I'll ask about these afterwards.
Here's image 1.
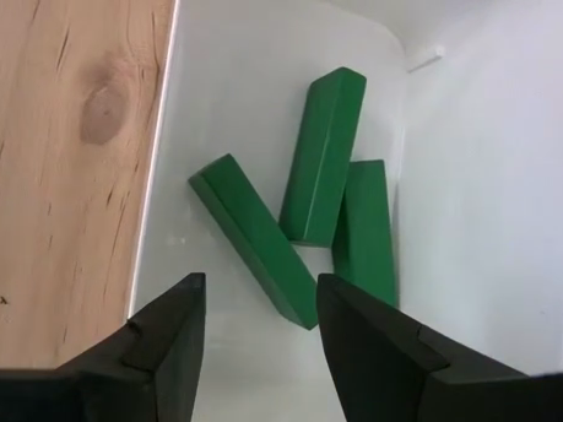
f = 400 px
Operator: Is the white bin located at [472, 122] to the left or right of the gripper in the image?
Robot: Right.
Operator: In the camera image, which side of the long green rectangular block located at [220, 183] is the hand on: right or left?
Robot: Right.
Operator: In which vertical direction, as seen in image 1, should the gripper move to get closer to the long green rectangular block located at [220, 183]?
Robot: Up.
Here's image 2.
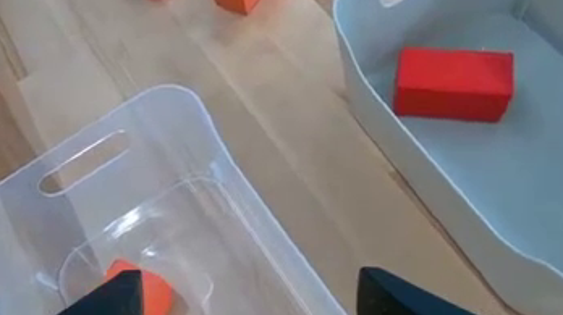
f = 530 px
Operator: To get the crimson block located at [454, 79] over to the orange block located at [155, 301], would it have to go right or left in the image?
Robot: Left.
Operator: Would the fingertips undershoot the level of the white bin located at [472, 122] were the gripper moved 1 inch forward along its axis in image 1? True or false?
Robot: True.
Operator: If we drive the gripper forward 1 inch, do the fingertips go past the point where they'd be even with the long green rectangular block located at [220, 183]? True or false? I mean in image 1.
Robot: False.
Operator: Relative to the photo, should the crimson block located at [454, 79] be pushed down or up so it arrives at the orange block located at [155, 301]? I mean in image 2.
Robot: Down.
